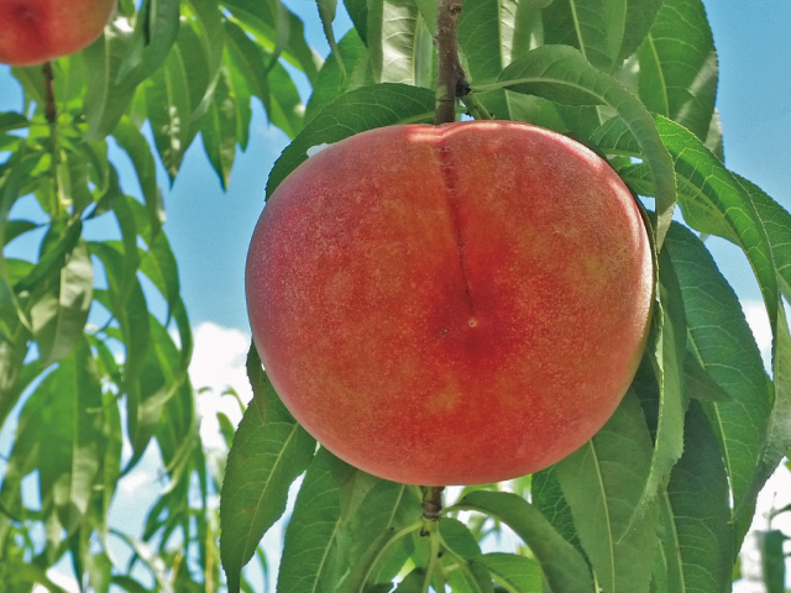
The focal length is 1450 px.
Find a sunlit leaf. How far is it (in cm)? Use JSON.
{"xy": [722, 356], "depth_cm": 34.0}
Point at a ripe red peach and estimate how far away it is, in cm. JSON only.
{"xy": [450, 299], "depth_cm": 27.1}
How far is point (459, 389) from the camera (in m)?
0.273
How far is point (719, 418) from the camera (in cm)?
34.8
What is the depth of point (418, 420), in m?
0.276
